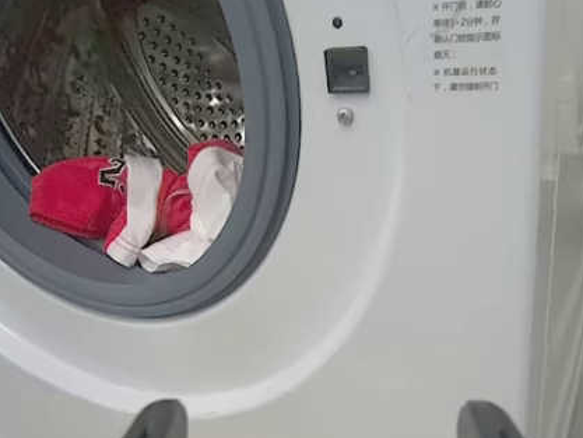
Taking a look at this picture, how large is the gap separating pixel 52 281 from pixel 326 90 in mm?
271

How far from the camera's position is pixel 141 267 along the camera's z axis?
0.519 metres

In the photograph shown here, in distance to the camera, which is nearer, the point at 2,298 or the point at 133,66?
the point at 2,298

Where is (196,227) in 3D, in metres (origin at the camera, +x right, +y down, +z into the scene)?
(-0.067, 0.008, 0.489)

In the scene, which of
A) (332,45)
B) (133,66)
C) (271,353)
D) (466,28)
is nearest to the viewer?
(466,28)

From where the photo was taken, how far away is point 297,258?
0.395 m

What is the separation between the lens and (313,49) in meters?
0.337

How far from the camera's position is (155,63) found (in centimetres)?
74.3

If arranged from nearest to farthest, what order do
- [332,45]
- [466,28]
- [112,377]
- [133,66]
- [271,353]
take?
[466,28], [332,45], [271,353], [112,377], [133,66]

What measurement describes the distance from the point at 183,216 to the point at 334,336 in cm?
18.1

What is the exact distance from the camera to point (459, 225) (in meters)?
0.323

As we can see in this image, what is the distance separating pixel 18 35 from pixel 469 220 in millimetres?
481

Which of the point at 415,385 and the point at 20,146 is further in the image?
the point at 20,146

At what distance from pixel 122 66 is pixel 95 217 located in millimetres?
266

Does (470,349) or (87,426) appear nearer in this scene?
(470,349)

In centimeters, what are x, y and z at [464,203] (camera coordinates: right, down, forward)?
(7.9, -0.6, 31.7)

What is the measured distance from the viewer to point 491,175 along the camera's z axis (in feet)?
1.004

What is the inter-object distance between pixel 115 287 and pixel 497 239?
272 mm

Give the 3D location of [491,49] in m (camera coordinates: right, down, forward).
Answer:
(0.080, -0.066, 0.286)

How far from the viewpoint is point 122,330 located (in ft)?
1.609

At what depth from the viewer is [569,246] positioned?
420 millimetres

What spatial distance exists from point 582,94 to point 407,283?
149 mm

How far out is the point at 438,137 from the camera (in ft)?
1.016
